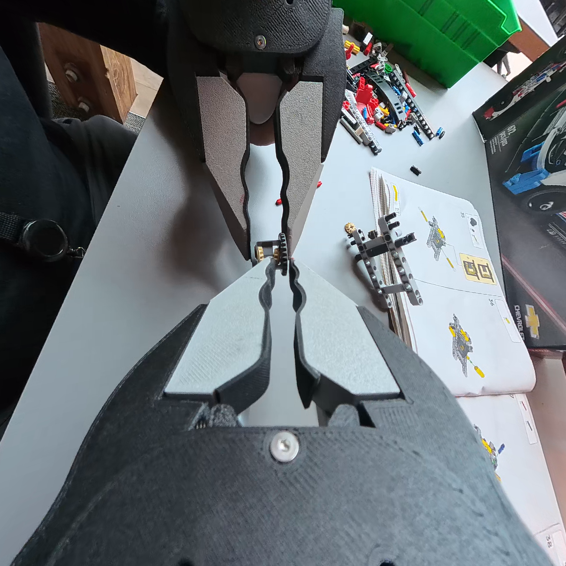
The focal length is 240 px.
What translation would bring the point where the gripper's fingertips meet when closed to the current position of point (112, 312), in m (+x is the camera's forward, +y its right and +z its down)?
(0.007, -0.115, 0.034)

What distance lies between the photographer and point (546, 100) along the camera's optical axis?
363 mm

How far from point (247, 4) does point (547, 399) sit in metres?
0.489

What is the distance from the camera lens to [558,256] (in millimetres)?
296

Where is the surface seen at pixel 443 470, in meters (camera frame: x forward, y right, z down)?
(0.047, 0.031, 0.037)

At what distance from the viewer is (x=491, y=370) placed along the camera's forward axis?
0.259m

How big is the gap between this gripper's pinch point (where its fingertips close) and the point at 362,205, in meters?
0.174

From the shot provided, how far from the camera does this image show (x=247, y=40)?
11.9cm

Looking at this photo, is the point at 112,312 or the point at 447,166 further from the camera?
the point at 447,166

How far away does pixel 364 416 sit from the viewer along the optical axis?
60 millimetres

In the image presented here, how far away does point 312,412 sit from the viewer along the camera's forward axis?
0.190 meters

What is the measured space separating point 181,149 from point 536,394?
49.0cm

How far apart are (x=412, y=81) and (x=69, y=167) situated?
0.523 meters

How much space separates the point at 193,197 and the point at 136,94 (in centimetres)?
115.6

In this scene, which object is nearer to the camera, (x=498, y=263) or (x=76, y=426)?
(x=76, y=426)

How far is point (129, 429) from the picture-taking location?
0.056m

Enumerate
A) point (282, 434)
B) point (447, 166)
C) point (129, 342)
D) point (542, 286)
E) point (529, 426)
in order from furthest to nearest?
point (447, 166), point (542, 286), point (529, 426), point (129, 342), point (282, 434)

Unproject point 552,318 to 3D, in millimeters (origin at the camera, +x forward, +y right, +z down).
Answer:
(282, 321, 42)

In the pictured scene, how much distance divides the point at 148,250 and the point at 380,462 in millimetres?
190

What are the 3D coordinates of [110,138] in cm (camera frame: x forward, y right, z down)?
(30.3, -22.0, -18.4)

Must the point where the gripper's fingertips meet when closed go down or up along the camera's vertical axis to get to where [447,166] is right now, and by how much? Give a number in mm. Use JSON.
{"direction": "up", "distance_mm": 169}

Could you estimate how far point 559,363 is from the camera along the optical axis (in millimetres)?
334

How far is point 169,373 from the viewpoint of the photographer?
69 mm

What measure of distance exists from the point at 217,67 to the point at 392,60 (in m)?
0.437

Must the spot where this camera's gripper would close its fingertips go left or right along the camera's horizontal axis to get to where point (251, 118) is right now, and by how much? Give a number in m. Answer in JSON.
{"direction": "left", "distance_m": 0.021}

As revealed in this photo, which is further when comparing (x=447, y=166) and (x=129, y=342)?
(x=447, y=166)

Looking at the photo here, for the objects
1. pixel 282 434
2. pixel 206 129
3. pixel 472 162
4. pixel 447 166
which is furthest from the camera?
pixel 472 162
